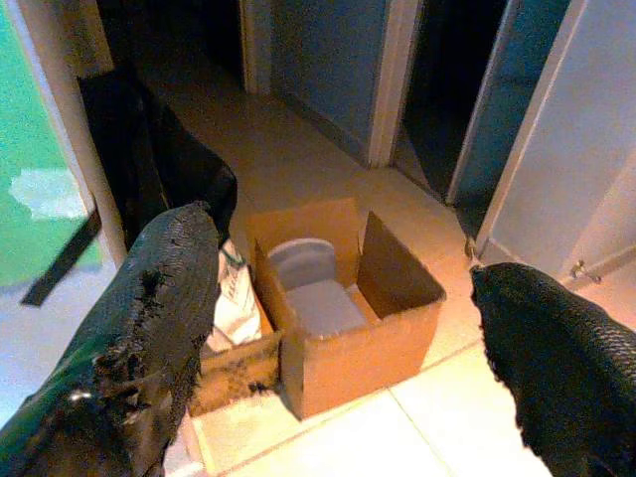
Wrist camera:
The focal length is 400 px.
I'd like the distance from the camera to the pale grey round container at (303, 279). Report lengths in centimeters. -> 89.8 cm
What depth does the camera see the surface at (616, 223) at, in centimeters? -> 96.3 cm
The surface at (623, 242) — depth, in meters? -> 1.065 m
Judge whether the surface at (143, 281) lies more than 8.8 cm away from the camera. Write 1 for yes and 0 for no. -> 0
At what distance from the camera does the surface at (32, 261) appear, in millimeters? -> 335 mm
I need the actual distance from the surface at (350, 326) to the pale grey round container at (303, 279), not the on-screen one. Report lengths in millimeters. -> 149 mm
